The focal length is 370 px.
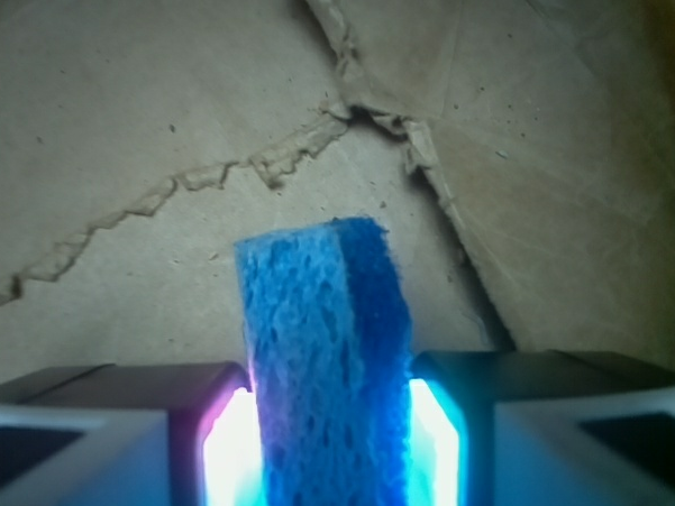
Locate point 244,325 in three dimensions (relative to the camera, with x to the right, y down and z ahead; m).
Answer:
(-0.017, 0.013, 0.065)

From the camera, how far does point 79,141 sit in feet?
0.226

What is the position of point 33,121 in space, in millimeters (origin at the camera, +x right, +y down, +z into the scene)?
(-62, -27, 69)

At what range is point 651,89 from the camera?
0.257ft

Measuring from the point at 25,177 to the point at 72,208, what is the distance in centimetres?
1.3

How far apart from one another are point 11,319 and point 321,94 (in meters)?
0.074

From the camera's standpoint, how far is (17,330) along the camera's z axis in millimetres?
61

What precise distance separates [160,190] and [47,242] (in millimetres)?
23

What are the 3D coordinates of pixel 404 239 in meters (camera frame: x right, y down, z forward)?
(0.013, -0.003, 0.072)

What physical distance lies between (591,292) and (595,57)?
0.054 metres

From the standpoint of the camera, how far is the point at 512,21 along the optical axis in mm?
82

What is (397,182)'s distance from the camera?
0.244 feet

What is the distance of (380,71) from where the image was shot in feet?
0.245

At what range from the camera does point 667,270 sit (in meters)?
0.074

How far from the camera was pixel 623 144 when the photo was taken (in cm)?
7.9

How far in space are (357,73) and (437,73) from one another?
1.8 centimetres

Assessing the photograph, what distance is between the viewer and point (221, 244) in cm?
6.9

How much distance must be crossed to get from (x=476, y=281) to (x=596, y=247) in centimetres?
2.5
